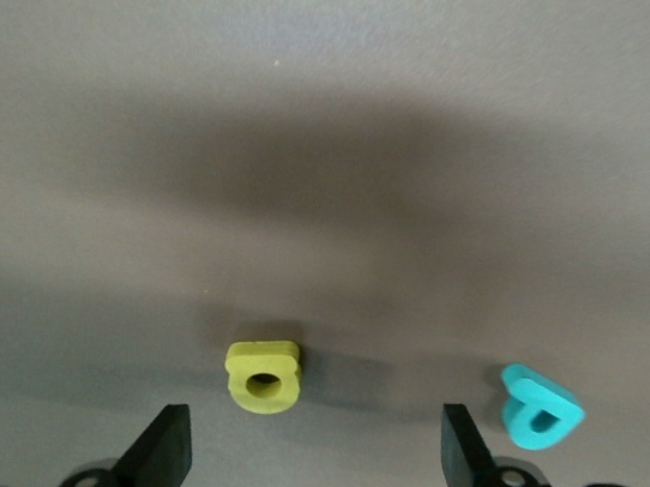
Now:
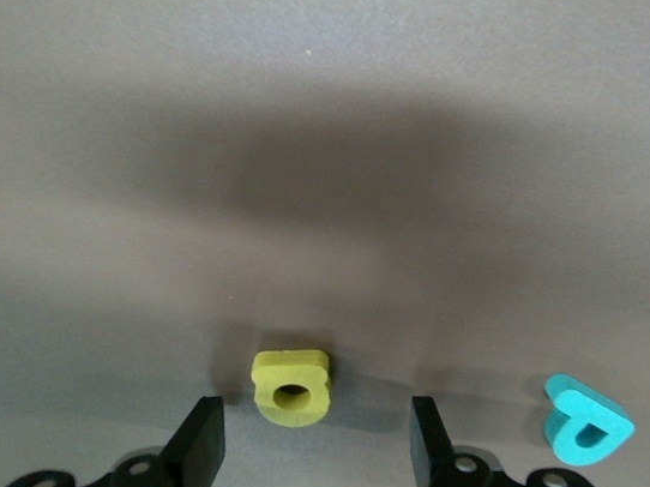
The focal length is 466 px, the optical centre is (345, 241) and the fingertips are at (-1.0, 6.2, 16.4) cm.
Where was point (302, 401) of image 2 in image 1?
[273, 389]
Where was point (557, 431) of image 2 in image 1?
[512, 417]
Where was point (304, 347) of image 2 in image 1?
[276, 337]
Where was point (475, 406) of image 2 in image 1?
[434, 392]
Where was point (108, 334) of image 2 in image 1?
[89, 325]
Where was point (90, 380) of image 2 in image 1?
[71, 370]
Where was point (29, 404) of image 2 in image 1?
[11, 392]
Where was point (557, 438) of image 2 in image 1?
[512, 423]
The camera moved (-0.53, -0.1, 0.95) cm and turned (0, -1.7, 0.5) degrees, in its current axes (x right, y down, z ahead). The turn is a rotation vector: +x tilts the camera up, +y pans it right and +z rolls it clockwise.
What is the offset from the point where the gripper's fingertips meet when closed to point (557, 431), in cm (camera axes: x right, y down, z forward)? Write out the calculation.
In image 1: (512, 417)
Lens distortion: small
Corrected for the turn = (512, 417) rotated by (0, 1.7, -0.5) degrees = (529, 417)
Parallax in x = 529 - 557 = -28 px
Pixels from centre = 529 - 345 = 184 px
Depth = (focal length × move right - pixels from centre × move ahead) / parallax = (466 × (-0.53) - 184 × 0.95) / (-28) = (-246.98 - 174.8) / (-28) = -421.78 / (-28) = 15.1 cm
Right of the camera = (x - centre x) × depth / focal length = (557 - 345) × 15.1 / 466 = 6.9 cm
Down from the camera = (y - centre y) × depth / focal length = (431 - 241) × 15.1 / 466 = 6.2 cm
Offset = (right, down, depth) - fingertips = (6.9, 6.2, 15.1) - (-1.0, 6.2, 16.4) = (7.9, 0.0, -1.3) cm
Between the fingers? no
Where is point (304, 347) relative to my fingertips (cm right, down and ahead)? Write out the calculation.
In image 1: (276, 337)
Lens distortion: small
Corrected for the turn = (276, 337) rotated by (0, 1.7, -0.5) degrees = (291, 337)
Parallax in x = 291 - 304 = -13 px
Pixels from centre = 291 - 345 = -54 px
Depth = (focal length × move right - pixels from centre × move ahead) / parallax = (466 × (-0.53) - (-54) × 0.95) / (-13) = (-246.98 - (-51.3)) / (-13) = -195.68 / (-13) = 15.1 cm
Right of the camera = (x - centre x) × depth / focal length = (304 - 345) × 15.1 / 466 = -1.3 cm
Down from the camera = (y - centre y) × depth / focal length = (347 - 241) × 15.1 / 466 = 3.4 cm
Offset = (right, down, depth) - fingertips = (-1.3, 3.4, 15.1) - (-1.0, 6.2, 16.4) = (-0.3, -2.8, -1.3) cm
Between the fingers? no
